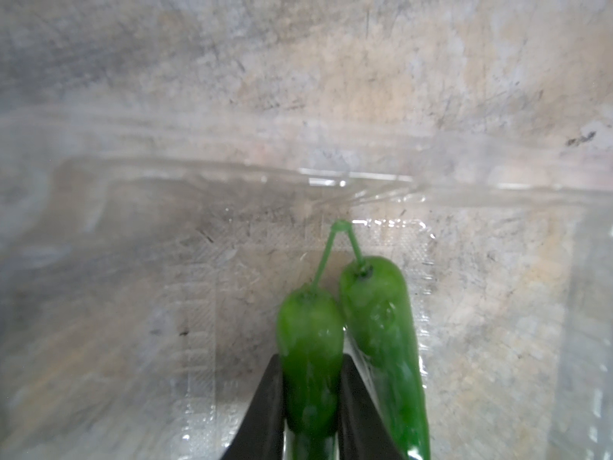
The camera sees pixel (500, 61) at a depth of 9.9 centimetres.
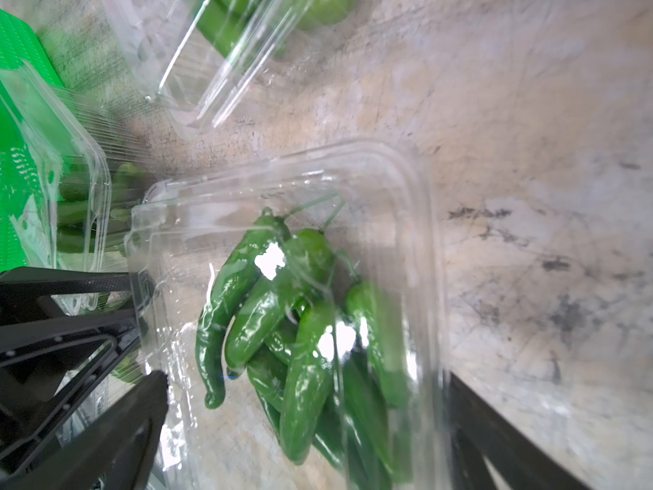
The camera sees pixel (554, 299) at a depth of 11.1 centimetres.
